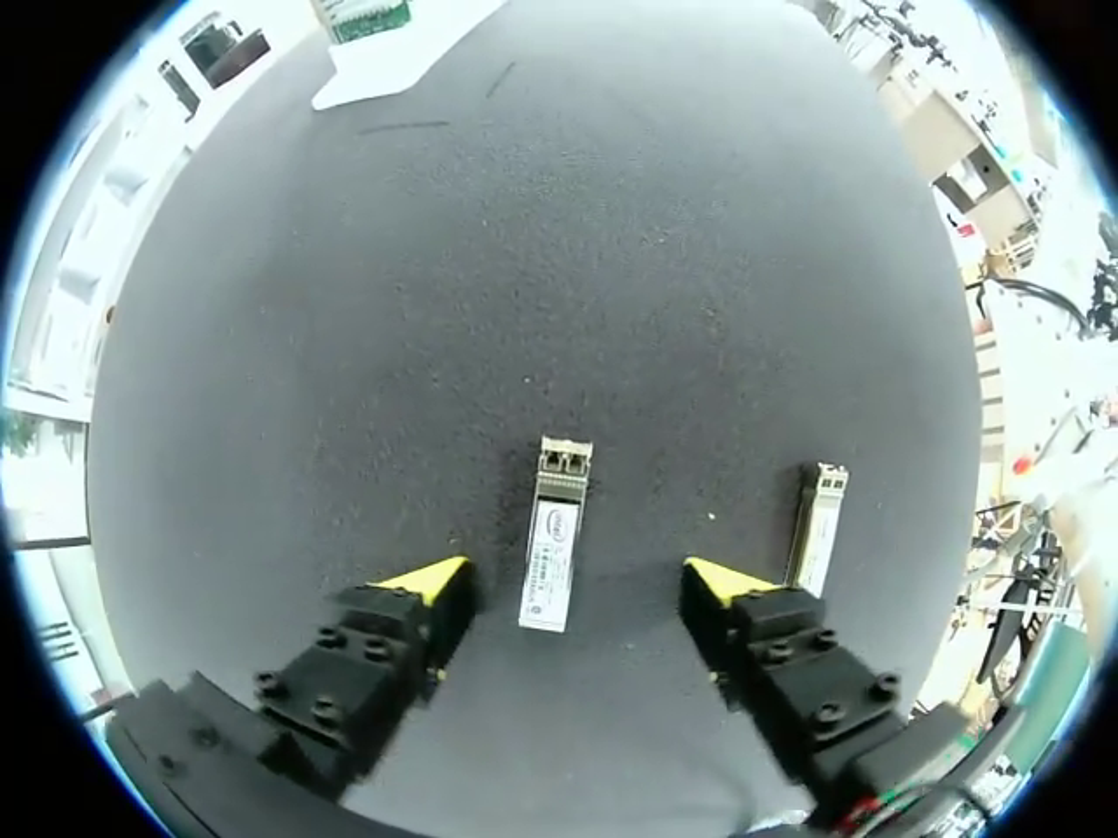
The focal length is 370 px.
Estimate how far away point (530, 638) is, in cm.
10.1
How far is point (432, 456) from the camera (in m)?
0.106
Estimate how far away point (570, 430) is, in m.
0.109
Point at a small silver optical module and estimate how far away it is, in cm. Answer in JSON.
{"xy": [556, 556], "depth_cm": 9.7}
